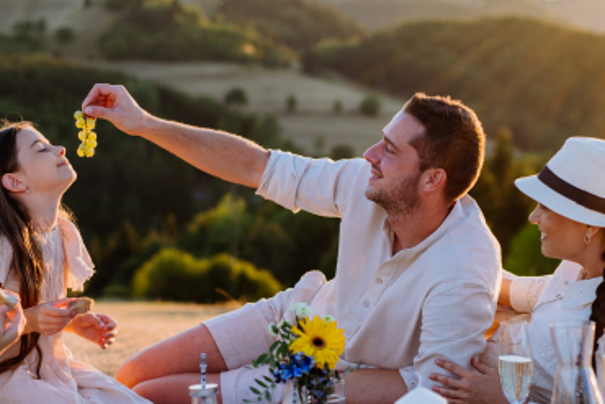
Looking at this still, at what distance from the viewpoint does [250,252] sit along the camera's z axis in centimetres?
3942

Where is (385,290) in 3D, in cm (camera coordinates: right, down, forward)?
(37, 39, 390)

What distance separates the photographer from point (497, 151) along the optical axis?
31.2m

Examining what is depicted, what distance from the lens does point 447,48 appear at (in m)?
73.9

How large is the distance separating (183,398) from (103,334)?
65cm

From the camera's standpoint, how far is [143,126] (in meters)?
4.25

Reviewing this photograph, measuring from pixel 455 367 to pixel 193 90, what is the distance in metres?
63.0

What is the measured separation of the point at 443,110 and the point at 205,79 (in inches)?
2537

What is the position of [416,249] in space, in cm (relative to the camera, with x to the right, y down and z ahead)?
(49, 21, 382)

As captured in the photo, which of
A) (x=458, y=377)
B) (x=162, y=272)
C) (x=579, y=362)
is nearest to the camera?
(x=579, y=362)

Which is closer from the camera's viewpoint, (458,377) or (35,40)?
(458,377)

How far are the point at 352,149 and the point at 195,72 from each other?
17207 mm

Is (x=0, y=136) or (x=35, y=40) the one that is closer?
(x=0, y=136)

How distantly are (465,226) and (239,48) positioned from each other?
69.0 m

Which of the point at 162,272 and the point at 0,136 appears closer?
the point at 0,136

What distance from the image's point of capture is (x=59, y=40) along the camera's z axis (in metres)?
70.2

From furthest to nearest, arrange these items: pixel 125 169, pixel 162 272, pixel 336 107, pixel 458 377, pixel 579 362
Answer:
pixel 336 107 > pixel 125 169 > pixel 162 272 > pixel 458 377 > pixel 579 362

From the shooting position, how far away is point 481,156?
13.2 feet

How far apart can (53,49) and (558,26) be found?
41.9 metres

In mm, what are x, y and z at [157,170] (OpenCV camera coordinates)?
(-8950, -1923, 53730)

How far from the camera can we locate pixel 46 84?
193 feet

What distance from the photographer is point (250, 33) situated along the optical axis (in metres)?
75.7

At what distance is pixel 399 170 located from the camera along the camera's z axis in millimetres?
3877
